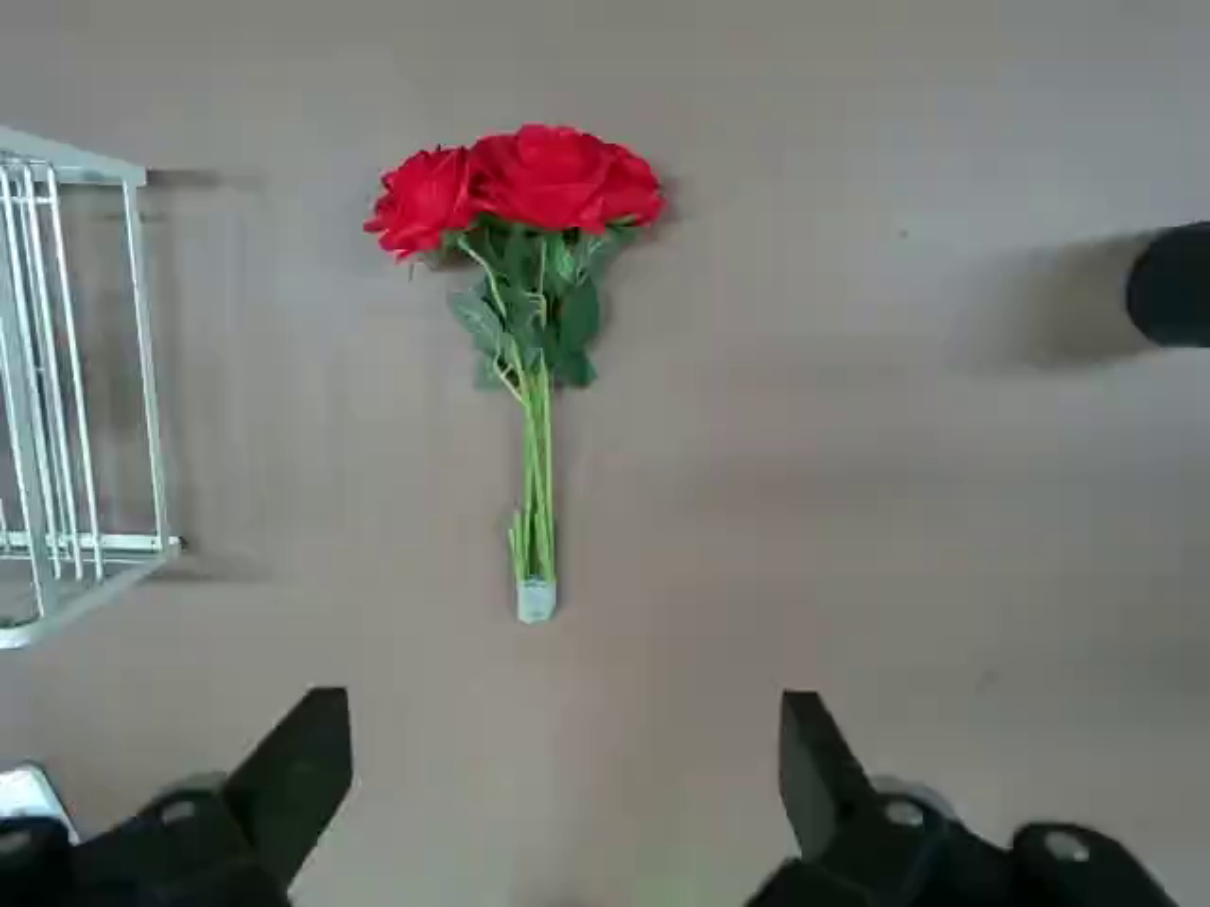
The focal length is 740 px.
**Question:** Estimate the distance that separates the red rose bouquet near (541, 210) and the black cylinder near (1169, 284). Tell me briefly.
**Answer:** Approximately 18.7in.

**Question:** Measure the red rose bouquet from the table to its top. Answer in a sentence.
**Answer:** It stands 4.1in high.

